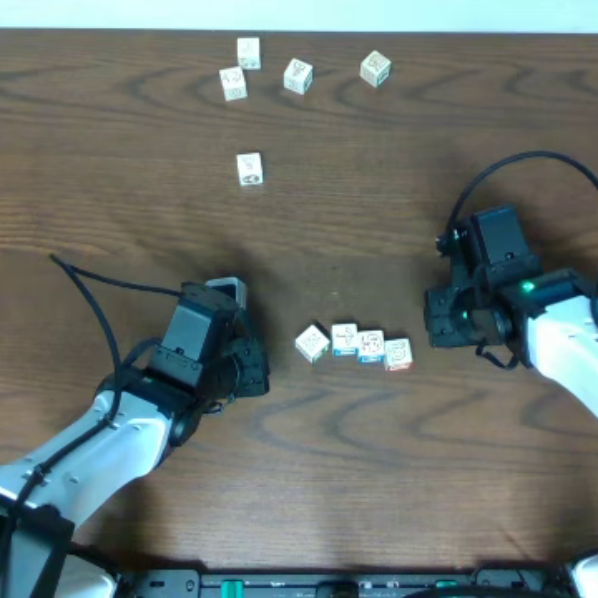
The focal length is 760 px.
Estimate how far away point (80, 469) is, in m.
0.52
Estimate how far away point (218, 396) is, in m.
0.77
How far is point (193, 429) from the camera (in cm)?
68.9
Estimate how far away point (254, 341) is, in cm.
79.8
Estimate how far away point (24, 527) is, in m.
0.44
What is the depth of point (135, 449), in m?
0.59
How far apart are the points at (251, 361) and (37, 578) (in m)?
0.39
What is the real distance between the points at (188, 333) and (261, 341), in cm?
12.8
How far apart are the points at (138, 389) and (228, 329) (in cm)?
10.6
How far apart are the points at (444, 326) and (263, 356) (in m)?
0.19
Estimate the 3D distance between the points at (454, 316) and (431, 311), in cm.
2.5
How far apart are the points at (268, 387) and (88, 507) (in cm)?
29.3
